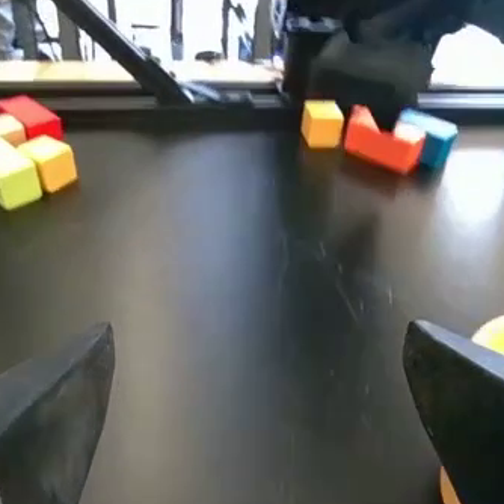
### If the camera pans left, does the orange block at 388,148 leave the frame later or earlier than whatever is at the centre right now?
Earlier.

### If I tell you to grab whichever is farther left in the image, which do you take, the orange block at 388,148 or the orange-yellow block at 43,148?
The orange-yellow block.

